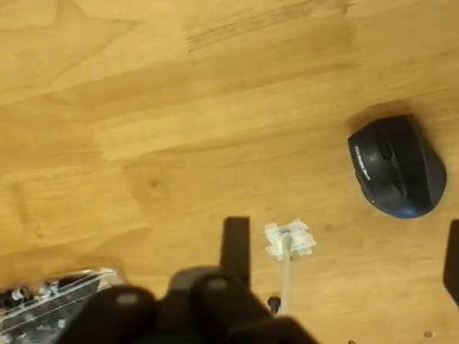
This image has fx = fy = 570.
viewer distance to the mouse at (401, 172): 47 centimeters
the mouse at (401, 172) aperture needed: 7 centimeters
